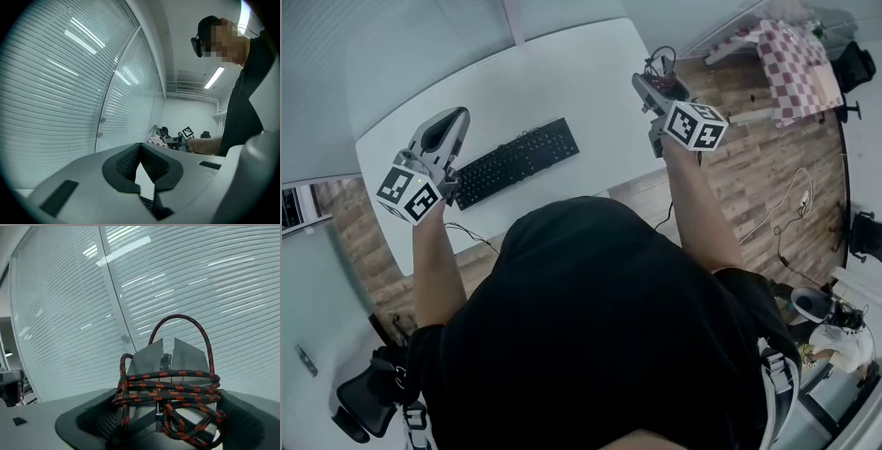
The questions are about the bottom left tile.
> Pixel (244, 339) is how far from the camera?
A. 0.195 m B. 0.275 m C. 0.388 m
C. 0.388 m
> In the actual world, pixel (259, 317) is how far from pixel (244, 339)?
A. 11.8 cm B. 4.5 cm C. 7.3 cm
A. 11.8 cm
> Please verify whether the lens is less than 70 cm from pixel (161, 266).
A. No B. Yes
B. Yes
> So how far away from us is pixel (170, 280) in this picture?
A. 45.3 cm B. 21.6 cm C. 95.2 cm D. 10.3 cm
A. 45.3 cm
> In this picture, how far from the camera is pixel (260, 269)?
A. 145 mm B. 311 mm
B. 311 mm
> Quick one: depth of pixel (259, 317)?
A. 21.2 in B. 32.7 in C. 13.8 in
C. 13.8 in
